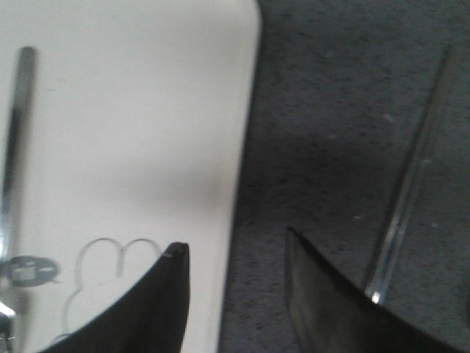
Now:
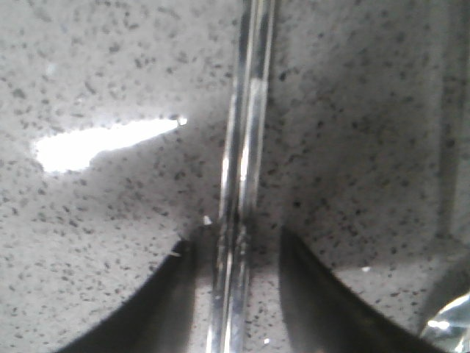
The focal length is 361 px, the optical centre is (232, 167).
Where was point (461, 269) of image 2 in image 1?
out of view
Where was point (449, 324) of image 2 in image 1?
out of view
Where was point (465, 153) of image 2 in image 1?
out of view
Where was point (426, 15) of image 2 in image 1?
out of view
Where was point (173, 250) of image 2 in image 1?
on the gripper
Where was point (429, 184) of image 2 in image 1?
out of view
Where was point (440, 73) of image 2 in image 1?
out of view
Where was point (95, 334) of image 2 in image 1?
on the gripper
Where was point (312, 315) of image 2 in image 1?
on the gripper
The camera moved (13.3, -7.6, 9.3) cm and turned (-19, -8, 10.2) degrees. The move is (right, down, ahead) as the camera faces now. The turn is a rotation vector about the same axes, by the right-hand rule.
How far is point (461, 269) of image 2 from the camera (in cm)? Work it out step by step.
Match in image 1: out of view, so can't triangulate
Estimated depth ≈ 12.8 cm
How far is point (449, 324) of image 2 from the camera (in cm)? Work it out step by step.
Match in image 1: out of view, so can't triangulate
Estimated depth ≈ 13.4 cm
